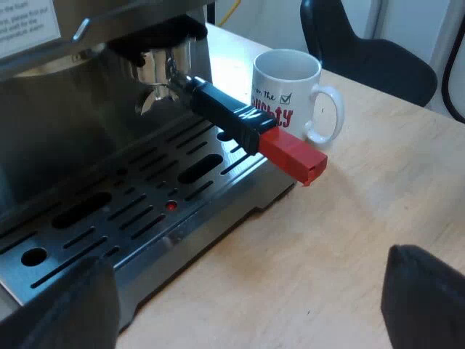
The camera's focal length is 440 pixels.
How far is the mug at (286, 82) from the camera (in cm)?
52.5
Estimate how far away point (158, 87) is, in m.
0.371
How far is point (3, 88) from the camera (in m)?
0.326
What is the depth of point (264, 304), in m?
0.387
